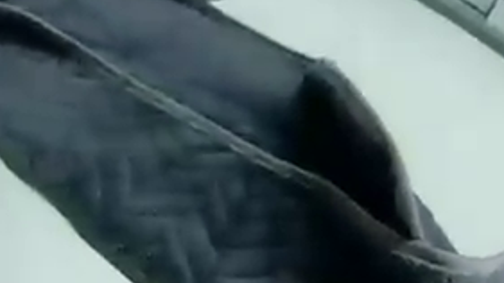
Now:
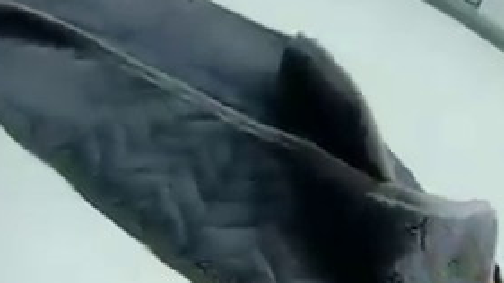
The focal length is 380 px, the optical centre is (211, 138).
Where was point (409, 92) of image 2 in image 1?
[426, 114]
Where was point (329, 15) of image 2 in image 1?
[343, 28]
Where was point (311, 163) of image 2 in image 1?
[330, 207]
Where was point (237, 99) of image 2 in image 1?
[250, 127]
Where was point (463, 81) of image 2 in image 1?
[477, 100]
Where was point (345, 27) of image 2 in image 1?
[360, 42]
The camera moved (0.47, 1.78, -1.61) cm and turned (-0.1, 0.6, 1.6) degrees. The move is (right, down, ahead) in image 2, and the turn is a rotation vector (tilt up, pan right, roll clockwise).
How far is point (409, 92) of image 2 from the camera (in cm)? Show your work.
Match in image 1: (426, 114)
Lens distortion: too large to triangulate
Estimated depth ≈ 36.0 cm
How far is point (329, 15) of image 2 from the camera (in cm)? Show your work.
Match in image 1: (343, 28)
Lens distortion: too large to triangulate
Estimated depth ≈ 47.3 cm
